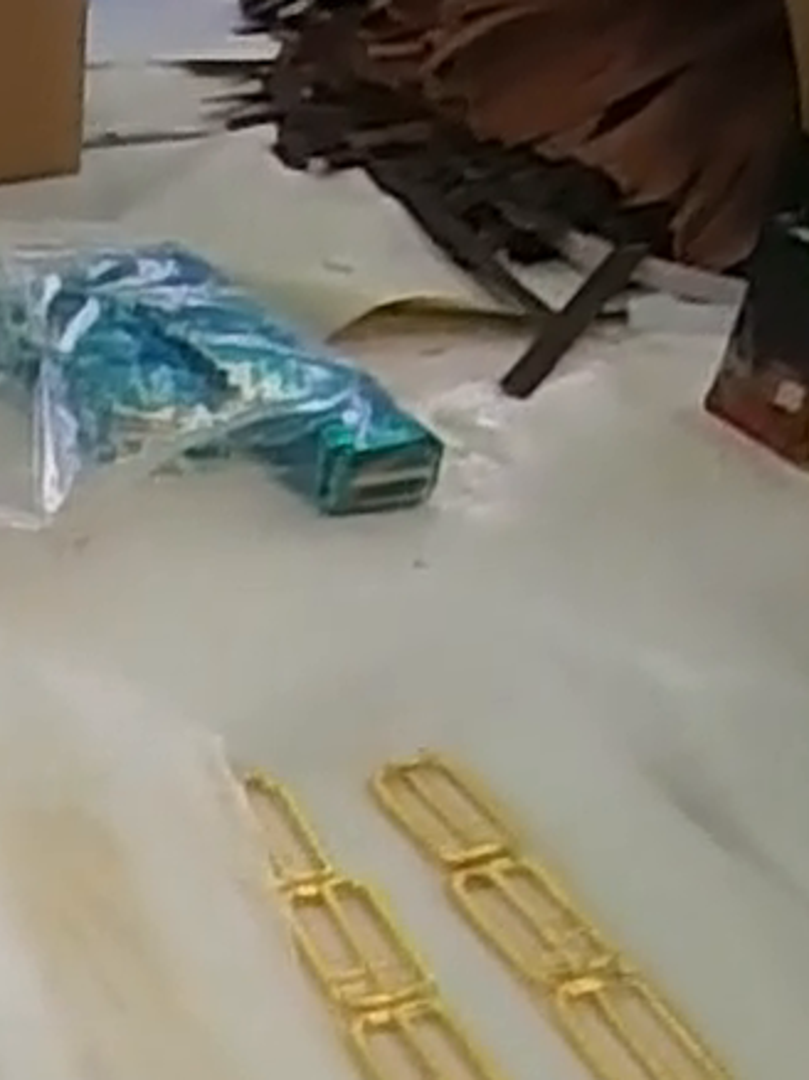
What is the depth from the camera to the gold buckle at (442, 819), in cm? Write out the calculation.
Edge pixels: (392, 761), (492, 861)
Real size across the view ≈ 4.3 cm
Size in pixels = sqrt((492 - 392)^2 + (861 - 761)^2) = 141 px
Focal length ≈ 1910 px
Depth = focal length * real size / size in pixels = 1910 * 4.3 / 141 = 58.2 cm
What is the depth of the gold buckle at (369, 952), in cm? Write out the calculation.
Edge pixels: (309, 881), (391, 1006)
Real size across the view ≈ 4.2 cm
Size in pixels = sqrt((391 - 309)^2 + (1006 - 881)^2) = 149 px
Depth = focal length * real size / size in pixels = 1910 * 4.2 / 149 = 53.8 cm
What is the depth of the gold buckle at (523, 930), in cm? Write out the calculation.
Edge pixels: (449, 876), (617, 968)
Real size across the view ≈ 5.4 cm
Size in pixels = sqrt((617 - 449)^2 + (968 - 876)^2) = 192 px
Depth = focal length * real size / size in pixels = 1910 * 5.4 / 192 = 53.7 cm
